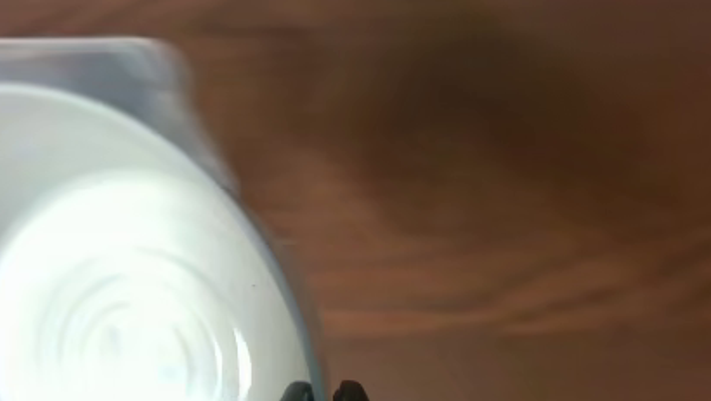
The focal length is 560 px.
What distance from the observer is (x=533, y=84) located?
379mm

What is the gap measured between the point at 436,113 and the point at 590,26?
11.6 centimetres

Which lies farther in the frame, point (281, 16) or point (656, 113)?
point (281, 16)

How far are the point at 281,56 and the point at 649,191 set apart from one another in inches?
10.25

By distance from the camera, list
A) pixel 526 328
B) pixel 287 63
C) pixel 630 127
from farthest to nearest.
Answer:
pixel 287 63, pixel 630 127, pixel 526 328

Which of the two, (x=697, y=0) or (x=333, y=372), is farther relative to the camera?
(x=697, y=0)

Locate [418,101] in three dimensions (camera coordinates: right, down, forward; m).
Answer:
(0.042, -0.067, 0.388)

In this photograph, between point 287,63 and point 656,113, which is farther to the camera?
point 287,63

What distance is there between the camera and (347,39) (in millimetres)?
411

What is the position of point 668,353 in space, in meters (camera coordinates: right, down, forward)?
(0.174, 0.085, 0.320)

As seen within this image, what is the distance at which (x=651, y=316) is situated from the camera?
1.073 ft

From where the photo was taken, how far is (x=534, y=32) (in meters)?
0.39

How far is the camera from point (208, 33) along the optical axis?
1.417 feet

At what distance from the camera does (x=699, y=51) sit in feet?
1.21

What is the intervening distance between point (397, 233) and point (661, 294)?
155mm

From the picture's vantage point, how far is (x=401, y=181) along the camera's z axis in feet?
1.23

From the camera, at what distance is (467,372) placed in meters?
0.33

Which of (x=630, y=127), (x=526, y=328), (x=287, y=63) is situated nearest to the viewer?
(x=526, y=328)

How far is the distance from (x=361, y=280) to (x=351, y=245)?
2.4 centimetres

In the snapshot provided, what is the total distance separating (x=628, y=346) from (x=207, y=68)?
1.109 feet

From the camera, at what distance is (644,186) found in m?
0.35

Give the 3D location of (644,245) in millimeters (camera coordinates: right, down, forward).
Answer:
(168, 27, 339)

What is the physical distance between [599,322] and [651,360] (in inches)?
1.29
